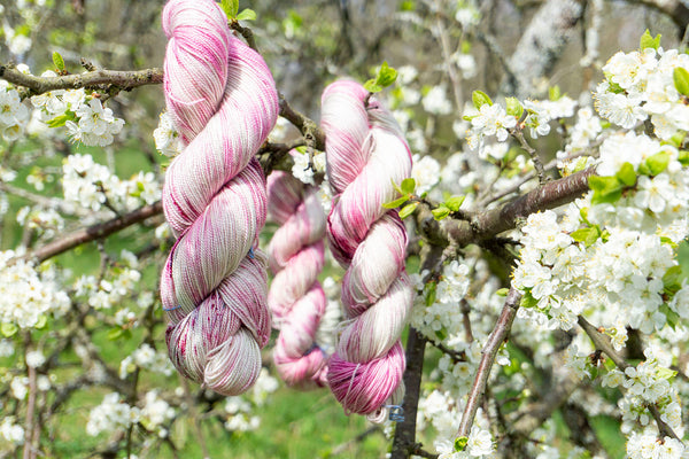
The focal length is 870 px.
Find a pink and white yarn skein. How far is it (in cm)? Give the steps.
Position in the image: (368, 247)
Opposite edges: (358, 84), (374, 419)
Size in the image = sqrt((374 - 358)^2 + (419 - 84)^2) = 335 px
Actual size ≈ 26.0 cm
Depth = focal length * actual size / size in the image = 870 * 26.0 / 335 = 67.5 cm
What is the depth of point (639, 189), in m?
0.508
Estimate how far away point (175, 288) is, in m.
0.617
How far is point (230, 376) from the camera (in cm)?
60.8
